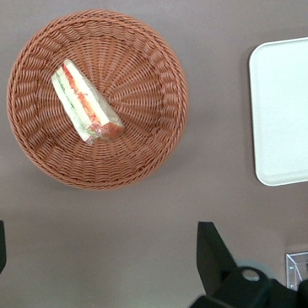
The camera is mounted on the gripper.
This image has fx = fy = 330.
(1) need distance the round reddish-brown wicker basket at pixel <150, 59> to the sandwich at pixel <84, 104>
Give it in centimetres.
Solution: approx 15 cm
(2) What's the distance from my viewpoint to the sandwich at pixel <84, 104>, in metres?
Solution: Its depth is about 0.48 m.
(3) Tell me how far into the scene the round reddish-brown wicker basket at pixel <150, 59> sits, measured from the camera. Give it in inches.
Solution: Its depth is about 22 in.
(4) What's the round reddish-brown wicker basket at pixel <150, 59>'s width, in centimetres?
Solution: Close to 29 cm.
